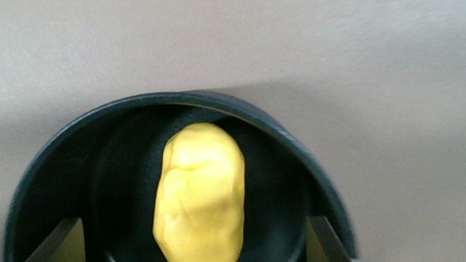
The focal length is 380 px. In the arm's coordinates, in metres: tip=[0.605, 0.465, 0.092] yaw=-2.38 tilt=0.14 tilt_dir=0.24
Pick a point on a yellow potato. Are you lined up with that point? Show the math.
Yellow potato: at (199, 202)
Going straight down, the gripper lands at: (208, 192)
Offset right in the image ≈ -0.006 m
Offset up in the image ≈ -0.006 m
Image right, in the arm's axes = (cos(yaw), sin(yaw)) = (cos(-2.38), sin(-2.38)) = (-0.724, -0.690)
Image up, in the arm's axes = (-sin(yaw), cos(yaw)) = (0.690, -0.724)
Move = offset right × image right + offset up × image up = -0.006 × (-0.724, -0.690) + (-0.006) × (0.690, -0.724) = (0.000, 0.008) m
Goal = tip + move = (0.605, 0.465) + (0.000, 0.008) = (0.605, 0.473) m
Distance to move = √(0.000² + 0.008²) = 0.008 m
Lined up (within 0.02 m)? 0.008 < 0.02, so yes
